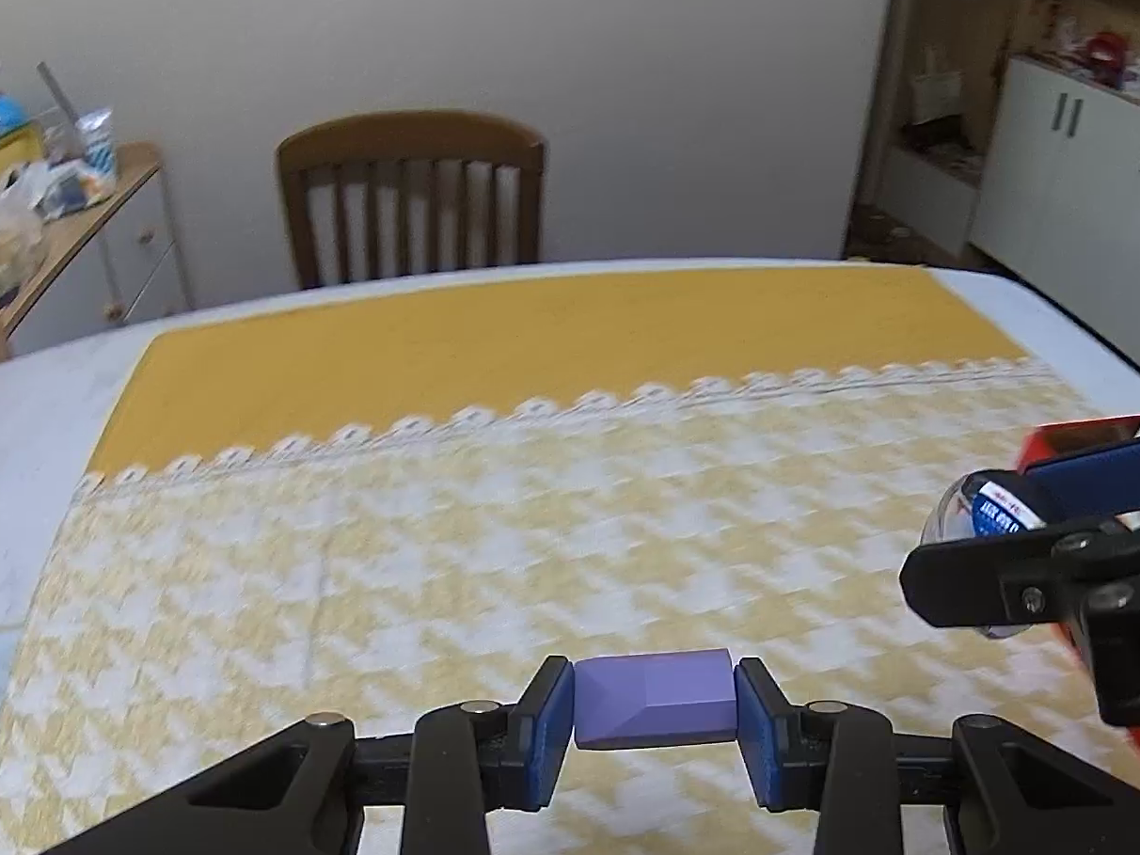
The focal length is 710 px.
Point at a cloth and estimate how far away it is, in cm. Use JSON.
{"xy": [489, 537], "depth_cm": 31.8}
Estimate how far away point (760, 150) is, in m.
1.194
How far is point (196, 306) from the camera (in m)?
1.008
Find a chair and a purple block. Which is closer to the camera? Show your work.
Chair: at (410, 197), depth: about 100.3 cm
Purple block: at (654, 698), depth: about 14.5 cm
Comparison: 14.5 < 100.3
Closer to the camera: purple block
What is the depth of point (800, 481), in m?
0.366
